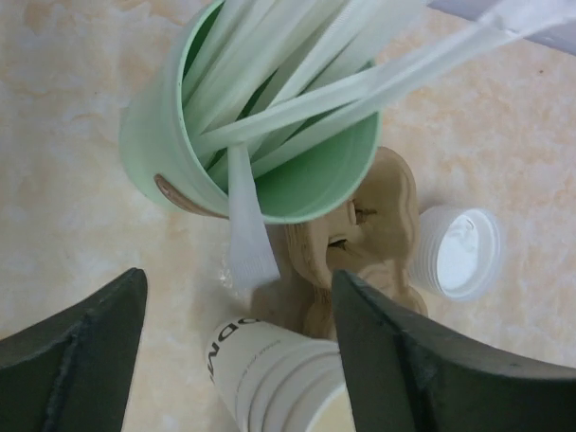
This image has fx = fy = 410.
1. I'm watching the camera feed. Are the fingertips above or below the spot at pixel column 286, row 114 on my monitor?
below
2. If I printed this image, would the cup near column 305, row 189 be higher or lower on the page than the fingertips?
higher
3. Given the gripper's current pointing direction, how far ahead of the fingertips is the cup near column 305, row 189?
77 mm
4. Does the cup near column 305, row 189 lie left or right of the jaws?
right
